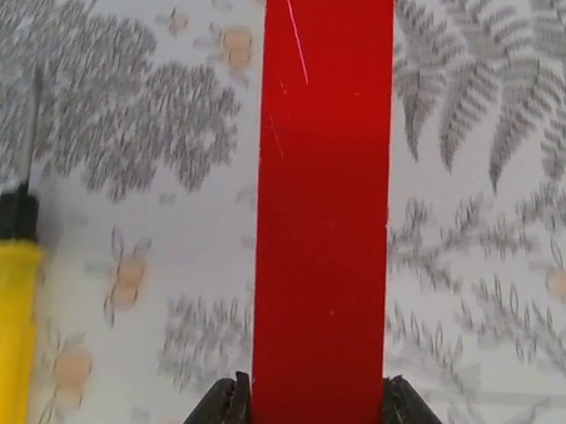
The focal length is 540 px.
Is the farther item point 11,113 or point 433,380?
point 11,113

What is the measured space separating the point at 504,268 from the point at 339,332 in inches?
4.83

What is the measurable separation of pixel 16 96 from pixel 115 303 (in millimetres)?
89

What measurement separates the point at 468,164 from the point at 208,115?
0.098 metres

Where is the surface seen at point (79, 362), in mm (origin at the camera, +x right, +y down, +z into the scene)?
(-68, 51, 184)

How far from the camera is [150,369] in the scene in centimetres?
18.3

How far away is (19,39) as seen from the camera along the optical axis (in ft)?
0.704

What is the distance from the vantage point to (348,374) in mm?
84

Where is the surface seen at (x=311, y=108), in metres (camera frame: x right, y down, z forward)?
(0.005, -0.017, 0.087)

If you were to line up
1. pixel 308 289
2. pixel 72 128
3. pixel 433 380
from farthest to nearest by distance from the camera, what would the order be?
pixel 72 128, pixel 433 380, pixel 308 289

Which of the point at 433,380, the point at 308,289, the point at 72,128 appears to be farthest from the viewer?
the point at 72,128

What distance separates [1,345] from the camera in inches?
6.78

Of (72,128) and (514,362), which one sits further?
(72,128)

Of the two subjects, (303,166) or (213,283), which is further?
(213,283)

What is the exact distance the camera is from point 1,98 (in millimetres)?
209

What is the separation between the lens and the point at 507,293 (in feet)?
0.606

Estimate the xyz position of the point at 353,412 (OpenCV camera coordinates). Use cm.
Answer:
(1.1, 3.1, 8.4)

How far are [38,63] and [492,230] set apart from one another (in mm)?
182

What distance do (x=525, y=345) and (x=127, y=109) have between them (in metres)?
0.166

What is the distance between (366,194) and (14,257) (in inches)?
5.41

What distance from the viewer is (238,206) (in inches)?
7.69

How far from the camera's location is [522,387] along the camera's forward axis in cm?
17.7

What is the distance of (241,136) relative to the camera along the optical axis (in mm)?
202
